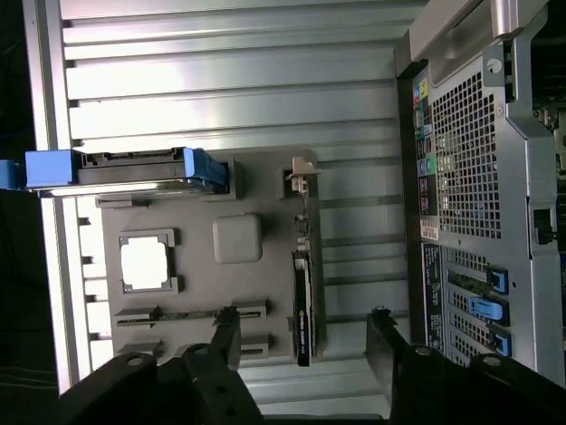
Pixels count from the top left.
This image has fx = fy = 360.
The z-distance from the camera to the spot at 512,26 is 20.1 centimeters.
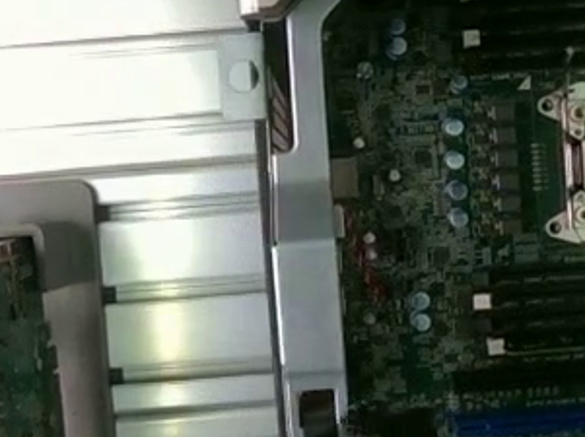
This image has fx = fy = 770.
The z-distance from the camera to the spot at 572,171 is 33.7 centimeters.
